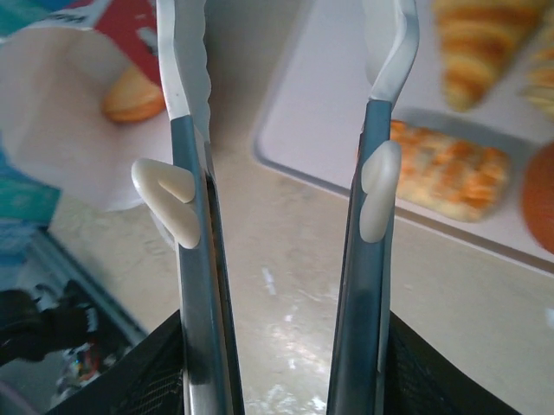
If the round bun at 541,198 were pushed sideways toward the image's nearest edge, would it go left or right? Return JSON.
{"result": "right"}
If a spotlight crossed the photo starting at the left edge, would it light the croissant at 476,44 after or before lighting the centre? Return JSON.
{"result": "after"}
